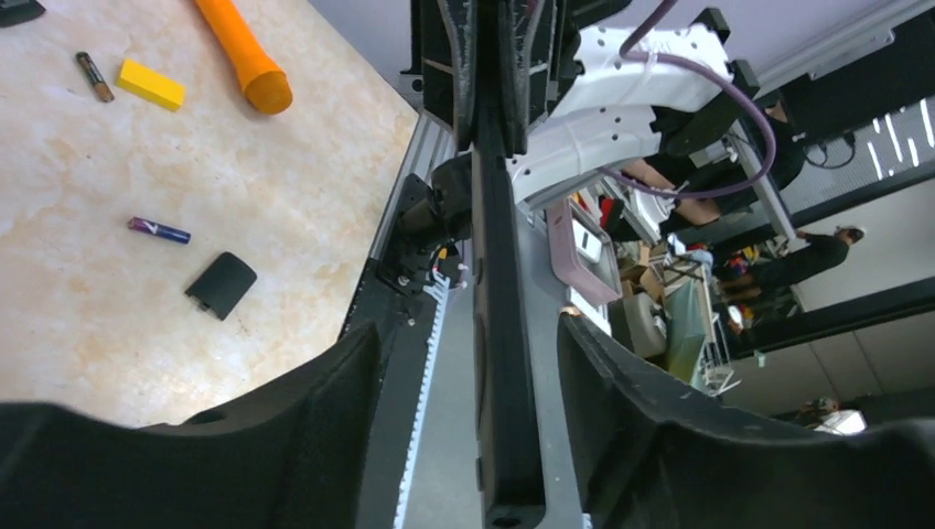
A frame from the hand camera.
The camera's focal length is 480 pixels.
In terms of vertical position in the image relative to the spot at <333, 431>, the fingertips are further up.
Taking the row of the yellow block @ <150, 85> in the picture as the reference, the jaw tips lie below it.
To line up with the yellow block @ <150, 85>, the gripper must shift left.
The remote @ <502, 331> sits 4.4 centimeters from the gripper's fingertips.
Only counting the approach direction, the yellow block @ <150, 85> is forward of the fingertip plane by 31.9 centimeters.
